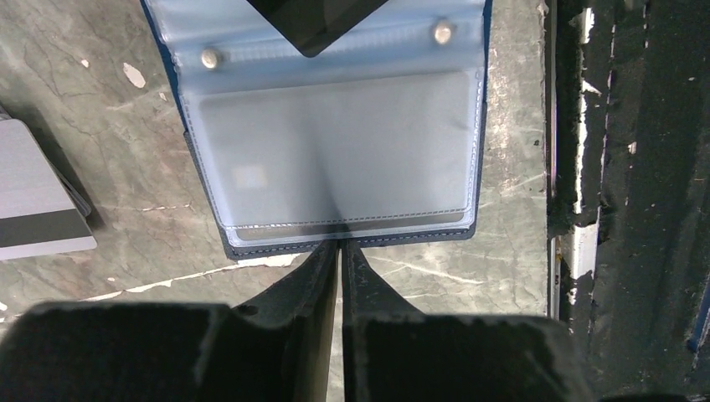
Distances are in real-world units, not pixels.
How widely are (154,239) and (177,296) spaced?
3.3 cm

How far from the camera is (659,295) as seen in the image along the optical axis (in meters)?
0.169

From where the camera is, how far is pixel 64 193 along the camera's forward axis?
132 millimetres

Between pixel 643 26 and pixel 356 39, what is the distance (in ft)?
0.299

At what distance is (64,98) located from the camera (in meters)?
0.124

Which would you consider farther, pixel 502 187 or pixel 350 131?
pixel 502 187

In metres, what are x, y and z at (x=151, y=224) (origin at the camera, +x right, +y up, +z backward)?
(-0.085, -0.009, -0.150)

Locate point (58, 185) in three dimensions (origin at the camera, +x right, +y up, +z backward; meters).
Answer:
(-0.108, 0.006, -0.131)

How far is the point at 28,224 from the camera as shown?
139 millimetres

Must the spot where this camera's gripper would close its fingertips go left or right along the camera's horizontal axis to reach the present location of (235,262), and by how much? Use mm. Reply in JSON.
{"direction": "left", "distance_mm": 46}

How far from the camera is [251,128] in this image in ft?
0.386

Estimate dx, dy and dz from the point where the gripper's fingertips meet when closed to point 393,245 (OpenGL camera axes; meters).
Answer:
(0.023, -0.001, -0.006)

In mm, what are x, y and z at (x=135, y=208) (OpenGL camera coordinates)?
(-89, -2, -146)

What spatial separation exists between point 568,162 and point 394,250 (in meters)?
0.077

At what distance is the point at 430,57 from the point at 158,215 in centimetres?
12.1

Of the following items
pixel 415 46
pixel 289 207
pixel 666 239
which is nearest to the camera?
pixel 415 46

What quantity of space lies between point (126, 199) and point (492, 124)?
0.144 metres

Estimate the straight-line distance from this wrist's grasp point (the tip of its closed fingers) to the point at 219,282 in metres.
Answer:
0.061

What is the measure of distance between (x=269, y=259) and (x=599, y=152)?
0.456 feet

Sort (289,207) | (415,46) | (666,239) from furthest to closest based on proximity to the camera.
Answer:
(666,239), (289,207), (415,46)

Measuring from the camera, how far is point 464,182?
12.5 centimetres

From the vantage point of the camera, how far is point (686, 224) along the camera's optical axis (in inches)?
5.90

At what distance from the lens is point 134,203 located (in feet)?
0.474

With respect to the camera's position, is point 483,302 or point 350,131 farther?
point 483,302

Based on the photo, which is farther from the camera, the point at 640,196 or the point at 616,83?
the point at 640,196

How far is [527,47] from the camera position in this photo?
117 millimetres

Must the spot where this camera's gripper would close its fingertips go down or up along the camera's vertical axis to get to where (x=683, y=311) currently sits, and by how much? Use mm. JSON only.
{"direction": "down", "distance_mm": 35}
